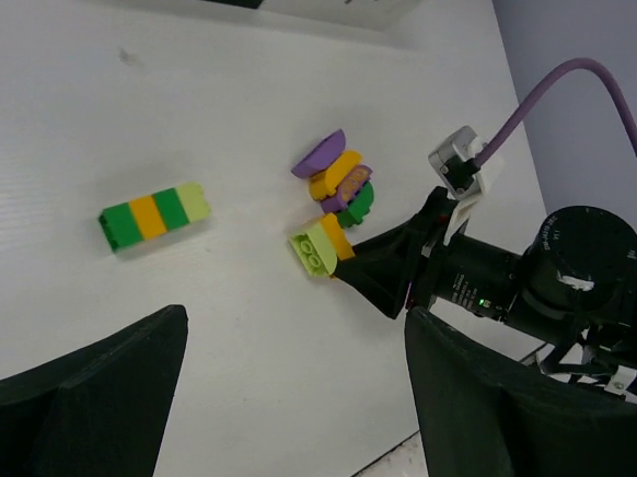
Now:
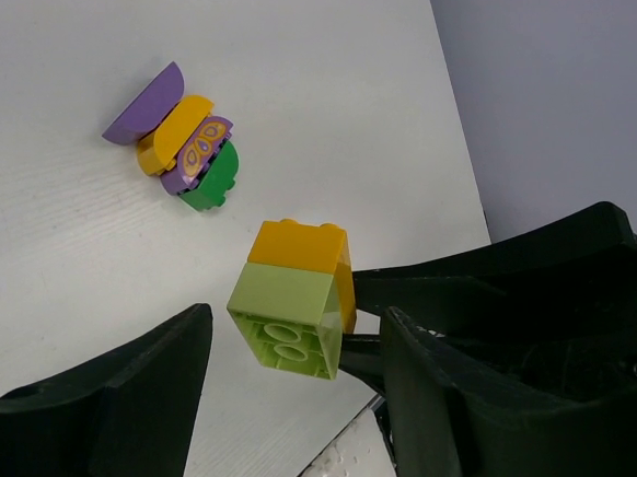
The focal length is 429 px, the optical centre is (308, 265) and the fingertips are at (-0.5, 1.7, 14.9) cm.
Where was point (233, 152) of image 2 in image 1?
[371, 190]
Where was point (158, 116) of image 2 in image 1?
[329, 160]
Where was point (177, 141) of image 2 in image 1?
[339, 177]
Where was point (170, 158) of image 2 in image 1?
[333, 187]
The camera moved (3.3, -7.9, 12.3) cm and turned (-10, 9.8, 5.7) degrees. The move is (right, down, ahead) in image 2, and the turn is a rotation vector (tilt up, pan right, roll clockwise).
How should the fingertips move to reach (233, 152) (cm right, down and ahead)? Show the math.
Same point in image 1: (371, 190)
Lens distortion: small
With the camera's turn undone = (371, 190) rotated by (10, -9.8, -5.7) degrees = (286, 108)
Parallax in x = 286 - 233 = 53 px
Pixels from centre = 286 - 308 = -22 px
Depth = (focal length · move right - pixels from centre · move ahead) / parallax = (429 · 3.3 - (-22) · 12.3) / 53 = (1415.7 - (-270.6)) / 53 = 1686.3 / 53 = 31.8 cm
Right of the camera = (x - centre x) · depth / focal length = (233 - 308) · 31.8 / 429 = -5.6 cm
Down from the camera = (y - centre y) · depth / focal length = (152 - 265) · 31.8 / 429 = -8.4 cm
From the fingertips = (right, down, depth) - fingertips = (-5.6, -8.4, 31.8) - (-0.5, 1.7, 14.9) = (-5.1, -10.1, 16.9) cm
Between the fingers? no
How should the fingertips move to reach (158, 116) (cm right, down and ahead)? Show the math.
Same point in image 1: (329, 160)
Lens distortion: small
With the camera's turn undone = (329, 160) rotated by (10, -9.8, -5.7) degrees = (239, 77)
Parallax in x = 239 - 158 = 81 px
Pixels from centre = 239 - 308 = -69 px
Depth = (focal length · move right - pixels from centre · move ahead) / parallax = (429 · 3.3 - (-69) · 12.3) / 81 = (1415.7 - (-848.7)) / 81 = 2264.4 / 81 = 28.0 cm
Right of the camera = (x - centre x) · depth / focal length = (158 - 308) · 28.0 / 429 = -9.8 cm
Down from the camera = (y - centre y) · depth / focal length = (116 - 265) · 28.0 / 429 = -9.7 cm
From the fingertips = (right, down, depth) - fingertips = (-9.8, -9.7, 28.0) - (-0.5, 1.7, 14.9) = (-9.3, -11.4, 13.1) cm
Between the fingers? no
